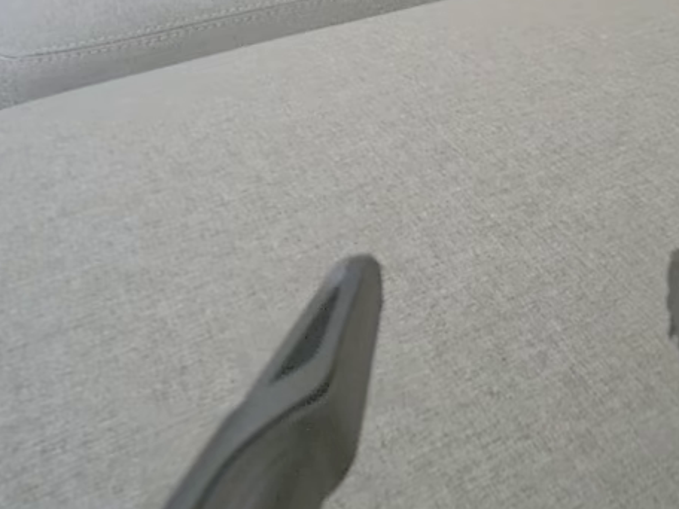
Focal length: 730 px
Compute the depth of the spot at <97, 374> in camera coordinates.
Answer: It's 21.7 cm away.
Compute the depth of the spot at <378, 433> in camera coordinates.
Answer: It's 18.4 cm away.
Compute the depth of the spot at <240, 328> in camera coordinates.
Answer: It's 22.0 cm away.
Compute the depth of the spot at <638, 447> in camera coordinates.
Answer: It's 16.6 cm away.
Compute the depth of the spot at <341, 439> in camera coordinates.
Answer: It's 8.7 cm away.
